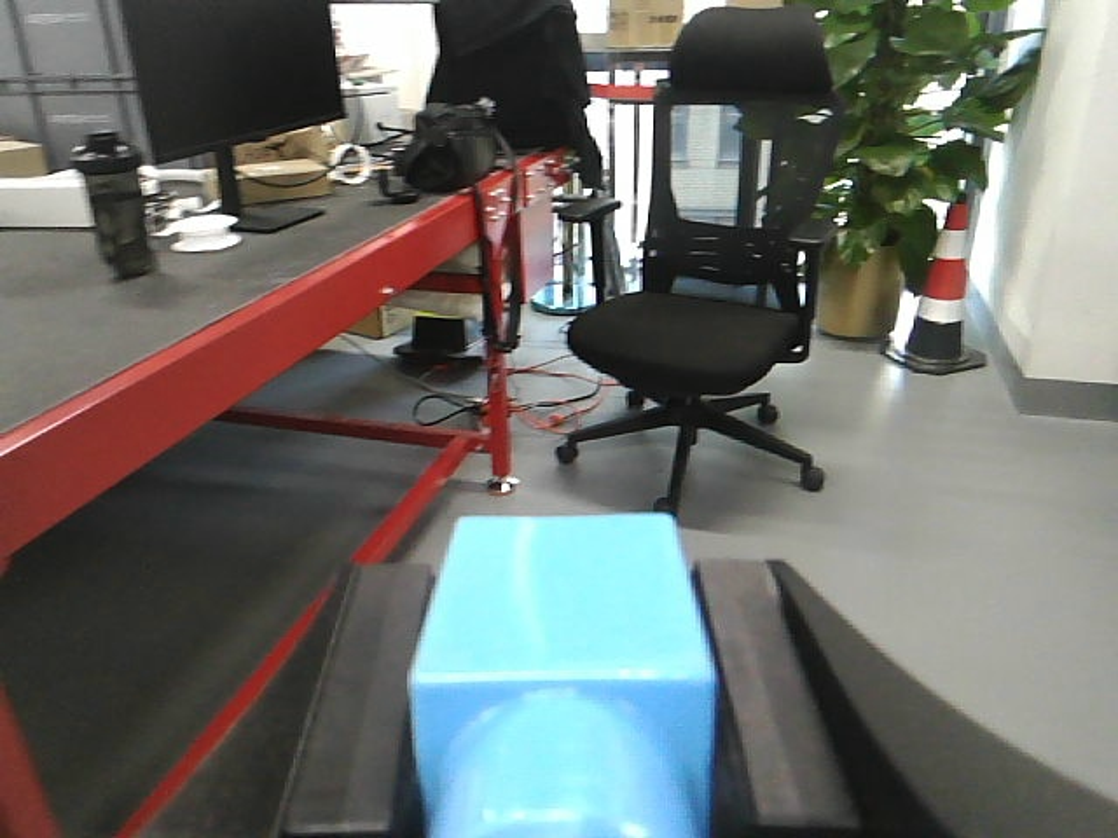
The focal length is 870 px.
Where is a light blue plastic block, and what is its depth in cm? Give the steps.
Location: (565, 681)
Edges: (411, 675), (715, 675)
Size in pixels = 715 - 411 = 304 px
Real size ~ 3.0 cm
Depth = focal length * real size / size in pixels = 870 * 3.0 / 304 = 8.6 cm
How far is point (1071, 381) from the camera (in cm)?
230.7
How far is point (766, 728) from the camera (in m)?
0.083
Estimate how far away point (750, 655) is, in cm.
9.1
